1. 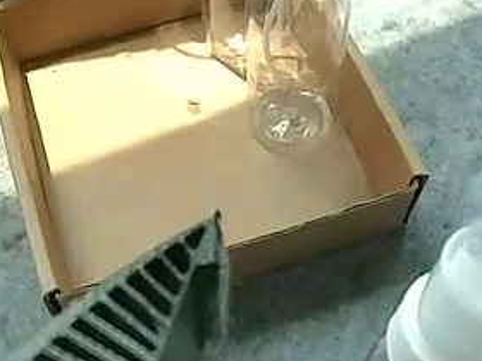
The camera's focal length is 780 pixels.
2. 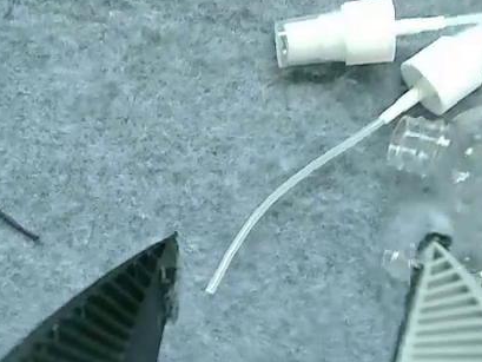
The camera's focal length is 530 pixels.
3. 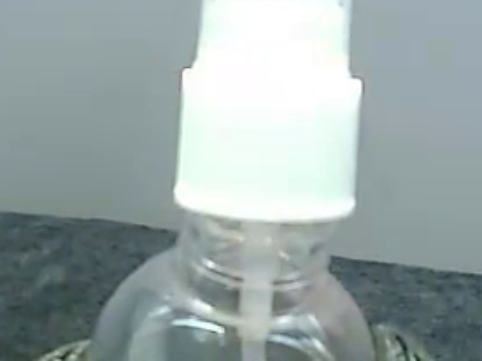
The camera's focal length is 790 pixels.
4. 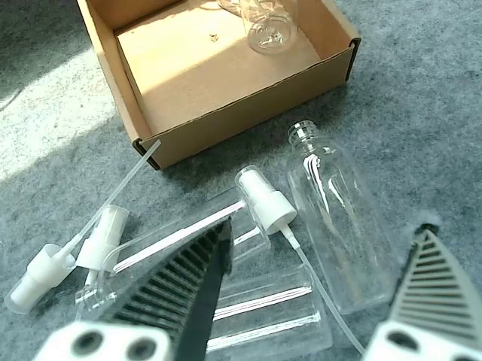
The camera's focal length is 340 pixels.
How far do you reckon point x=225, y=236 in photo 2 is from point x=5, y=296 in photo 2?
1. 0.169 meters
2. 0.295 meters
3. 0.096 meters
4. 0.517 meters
3
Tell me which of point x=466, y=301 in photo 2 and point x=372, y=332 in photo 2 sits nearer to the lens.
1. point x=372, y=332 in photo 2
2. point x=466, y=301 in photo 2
2
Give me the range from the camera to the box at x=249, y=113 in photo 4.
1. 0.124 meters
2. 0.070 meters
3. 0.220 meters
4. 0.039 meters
3
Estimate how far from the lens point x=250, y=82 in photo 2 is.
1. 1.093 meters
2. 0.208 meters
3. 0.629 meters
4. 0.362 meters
2
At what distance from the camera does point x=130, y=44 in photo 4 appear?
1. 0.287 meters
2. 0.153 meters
1
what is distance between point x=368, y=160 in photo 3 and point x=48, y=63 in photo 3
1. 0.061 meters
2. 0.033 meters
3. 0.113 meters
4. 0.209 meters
3
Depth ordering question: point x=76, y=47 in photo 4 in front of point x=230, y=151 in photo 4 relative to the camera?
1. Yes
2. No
2
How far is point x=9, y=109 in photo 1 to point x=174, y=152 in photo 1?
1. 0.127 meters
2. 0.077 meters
2
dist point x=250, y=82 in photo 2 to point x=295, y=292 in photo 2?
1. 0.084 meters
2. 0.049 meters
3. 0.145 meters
1
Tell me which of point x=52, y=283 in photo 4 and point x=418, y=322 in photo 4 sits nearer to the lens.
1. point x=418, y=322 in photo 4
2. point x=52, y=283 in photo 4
1
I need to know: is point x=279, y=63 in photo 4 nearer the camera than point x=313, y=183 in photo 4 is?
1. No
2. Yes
1
